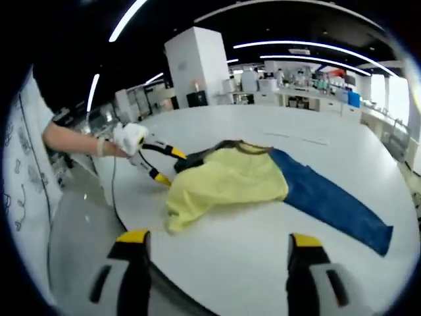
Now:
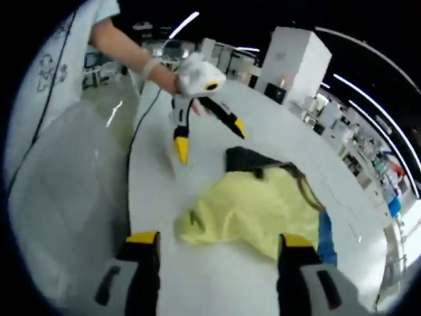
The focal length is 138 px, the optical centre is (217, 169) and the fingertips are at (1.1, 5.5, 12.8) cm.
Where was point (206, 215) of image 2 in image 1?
[176, 206]
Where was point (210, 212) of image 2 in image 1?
[178, 203]
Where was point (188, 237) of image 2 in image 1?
[173, 226]
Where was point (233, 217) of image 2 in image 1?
[191, 195]
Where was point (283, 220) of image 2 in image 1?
[235, 177]
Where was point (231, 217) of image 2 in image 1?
[189, 196]
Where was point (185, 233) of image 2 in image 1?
[170, 224]
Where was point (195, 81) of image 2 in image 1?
[129, 148]
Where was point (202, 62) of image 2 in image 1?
[124, 130]
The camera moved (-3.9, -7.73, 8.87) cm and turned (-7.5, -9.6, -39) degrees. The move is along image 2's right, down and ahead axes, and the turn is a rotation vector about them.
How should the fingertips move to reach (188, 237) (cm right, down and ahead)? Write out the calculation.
Same point in image 1: (173, 226)
Lens distortion: small
With the camera's turn undone = (173, 226) rotated by (7.5, 9.6, 39) degrees = (179, 175)
Shift in y = 175 − 237 = -62 px
Pixels from centre = 175 − 169 = 6 px
Depth = (focal length × move down − pixels from centre × move ahead) / shift = (138 × (-7.73) − 6 × 8.87) / (-62) = (-1066.74 − 53.22) / (-62) = -1119.96 / (-62) = 18.1 cm
Right of the camera ≈ -4.2 cm
Down from the camera ≈ 9.8 cm
From the fingertips = (right, down, depth) − fingertips = (-4.2, 9.8, 18.1) − (1.1, 5.5, 12.8) = (-5.3, 4.3, 5.3) cm
Would the fingertips close on that exact spot? no
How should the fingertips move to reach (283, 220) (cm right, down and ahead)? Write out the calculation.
Same point in image 1: (235, 177)
Lens distortion: too large to triangulate
Depth by eye ≈ 22.6 cm
Right of the camera ≈ 12.3 cm
Down from the camera ≈ 9.6 cm
From the fingertips = (right, down, depth) − fingertips = (12.3, 9.6, 22.6) − (1.1, 5.5, 12.8) = (11.2, 4.1, 9.8) cm
Would the fingertips close on that exact spot? no
